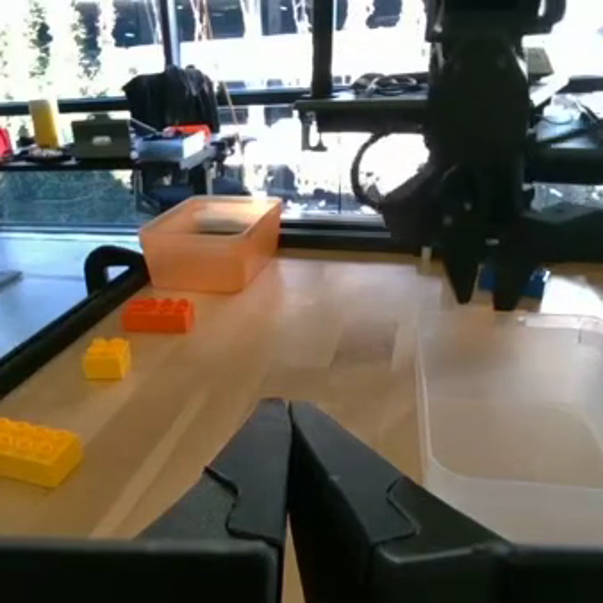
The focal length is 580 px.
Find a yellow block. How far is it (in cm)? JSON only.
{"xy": [24, 452], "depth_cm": 36.2}
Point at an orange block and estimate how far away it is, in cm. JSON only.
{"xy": [150, 314], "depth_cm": 56.5}
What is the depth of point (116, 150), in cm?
203.7
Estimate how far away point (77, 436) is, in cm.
37.8
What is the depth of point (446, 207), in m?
0.41
